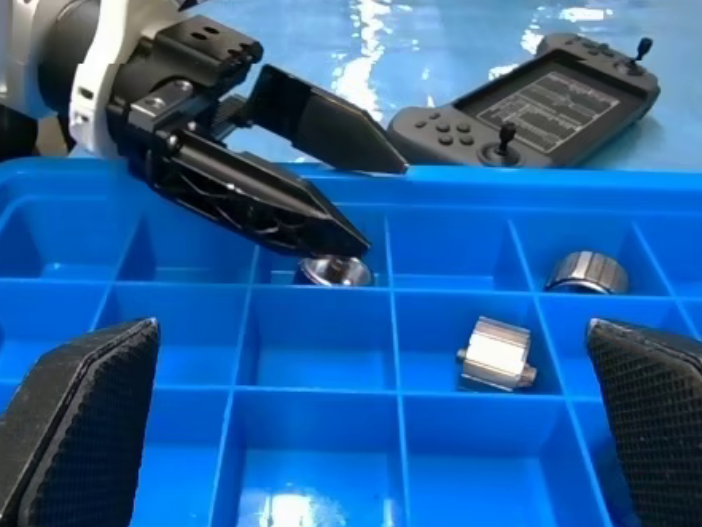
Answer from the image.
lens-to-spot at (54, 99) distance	24.4 cm.
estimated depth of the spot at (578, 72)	45.7 cm.
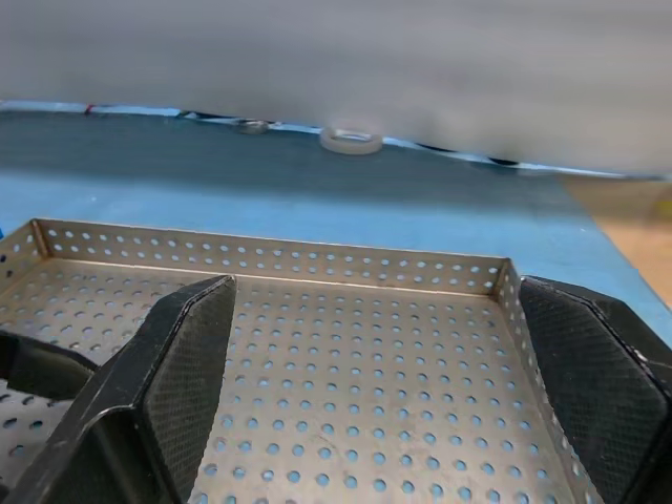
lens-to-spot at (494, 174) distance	54.8 cm.
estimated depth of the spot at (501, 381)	26.7 cm.
